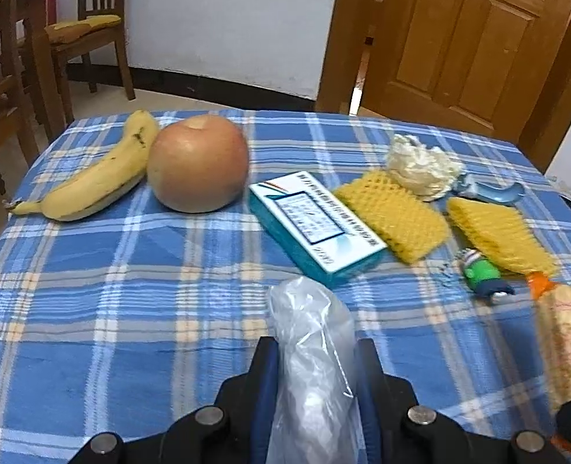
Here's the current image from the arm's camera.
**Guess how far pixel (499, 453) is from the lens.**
0.057 metres.

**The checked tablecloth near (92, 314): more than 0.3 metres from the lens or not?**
Nope.

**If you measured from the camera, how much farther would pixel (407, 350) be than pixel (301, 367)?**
0.084 metres.

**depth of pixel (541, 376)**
0.173 metres.

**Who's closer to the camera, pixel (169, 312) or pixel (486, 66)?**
Pixel (169, 312).

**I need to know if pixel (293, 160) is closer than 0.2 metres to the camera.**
Nope.

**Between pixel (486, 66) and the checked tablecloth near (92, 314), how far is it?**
1.618 metres.

